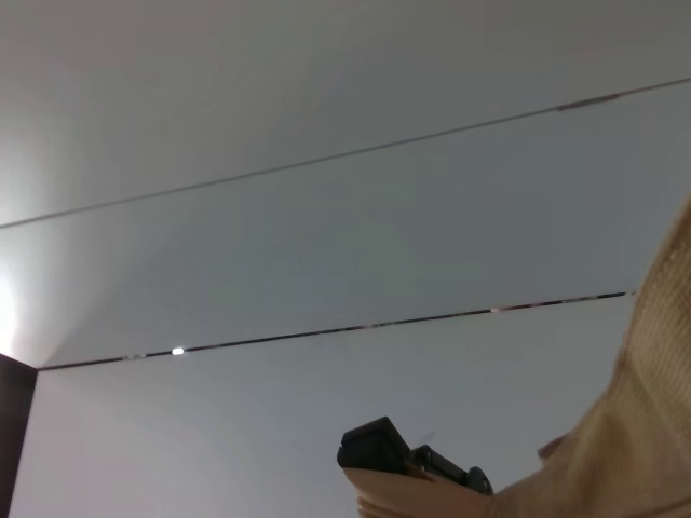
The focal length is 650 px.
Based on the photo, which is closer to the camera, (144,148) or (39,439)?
(144,148)

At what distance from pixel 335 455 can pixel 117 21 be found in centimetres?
64.2

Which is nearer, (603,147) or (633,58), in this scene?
(633,58)

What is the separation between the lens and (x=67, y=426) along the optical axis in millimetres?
1092

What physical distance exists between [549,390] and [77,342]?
2.324 feet

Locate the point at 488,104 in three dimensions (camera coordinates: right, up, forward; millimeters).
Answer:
(110, 127, 533)

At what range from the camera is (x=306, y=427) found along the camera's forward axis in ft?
3.069

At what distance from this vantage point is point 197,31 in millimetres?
458

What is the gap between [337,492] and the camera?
34.68 inches

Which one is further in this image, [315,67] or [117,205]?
[117,205]

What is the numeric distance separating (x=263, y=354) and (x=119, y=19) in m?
0.642

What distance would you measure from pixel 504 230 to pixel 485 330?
0.744 ft

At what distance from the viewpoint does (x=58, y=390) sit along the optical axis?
1130mm

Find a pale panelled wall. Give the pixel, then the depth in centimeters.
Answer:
[325, 248], 75.6 centimeters

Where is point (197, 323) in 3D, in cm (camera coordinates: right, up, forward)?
(-22.8, -9.2, 95.9)

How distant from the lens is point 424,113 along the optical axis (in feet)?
1.782

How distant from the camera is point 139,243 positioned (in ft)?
2.432

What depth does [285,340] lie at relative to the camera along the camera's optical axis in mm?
1008
